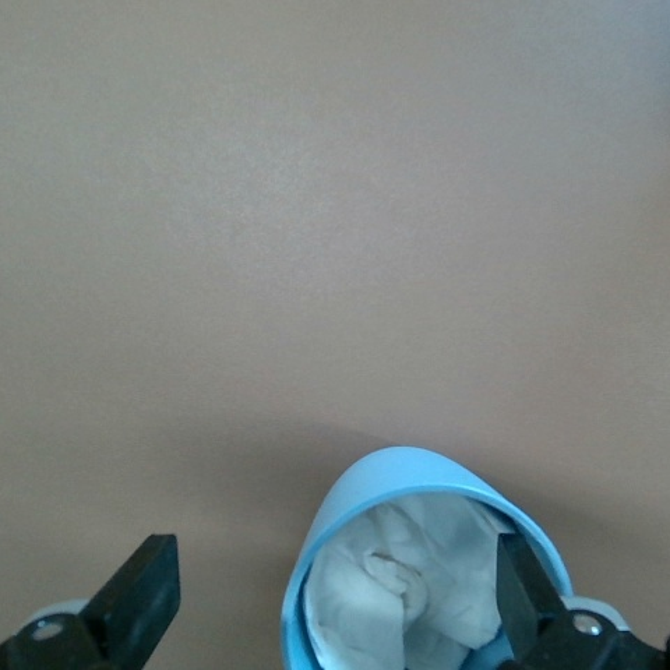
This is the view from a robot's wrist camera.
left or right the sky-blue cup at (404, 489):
Right.
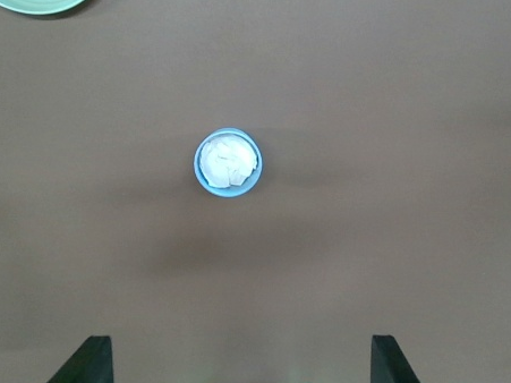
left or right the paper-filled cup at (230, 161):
Left.
